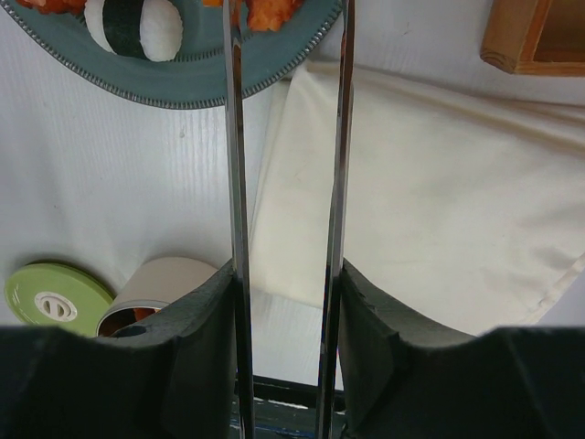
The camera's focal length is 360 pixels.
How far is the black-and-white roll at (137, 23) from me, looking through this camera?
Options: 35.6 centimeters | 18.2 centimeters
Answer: 18.2 centimeters
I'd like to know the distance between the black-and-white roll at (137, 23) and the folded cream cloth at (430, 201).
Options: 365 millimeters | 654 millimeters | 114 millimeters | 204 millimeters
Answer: 204 millimeters
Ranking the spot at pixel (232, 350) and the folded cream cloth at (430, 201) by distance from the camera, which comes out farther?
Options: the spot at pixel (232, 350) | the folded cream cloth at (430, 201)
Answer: the folded cream cloth at (430, 201)
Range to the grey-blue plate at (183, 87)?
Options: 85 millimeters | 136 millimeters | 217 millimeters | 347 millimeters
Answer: 217 millimeters
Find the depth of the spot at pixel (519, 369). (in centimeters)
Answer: 3.2 centimeters.
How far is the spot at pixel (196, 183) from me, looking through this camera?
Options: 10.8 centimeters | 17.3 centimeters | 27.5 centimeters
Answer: 27.5 centimeters
